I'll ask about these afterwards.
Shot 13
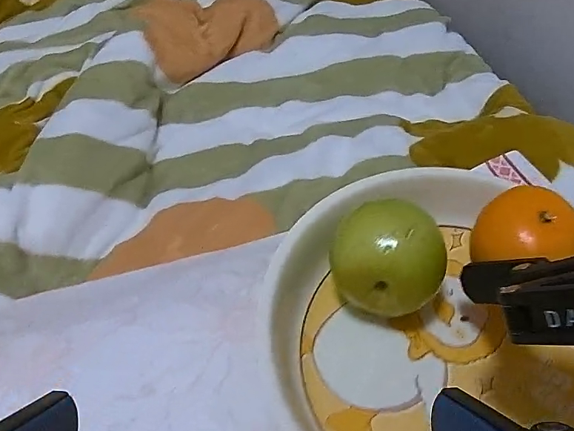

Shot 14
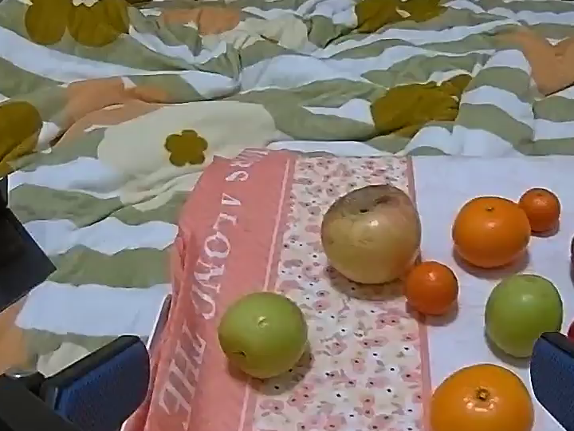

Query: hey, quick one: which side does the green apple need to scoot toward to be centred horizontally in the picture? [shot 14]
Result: left
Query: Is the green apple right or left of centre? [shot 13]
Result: right
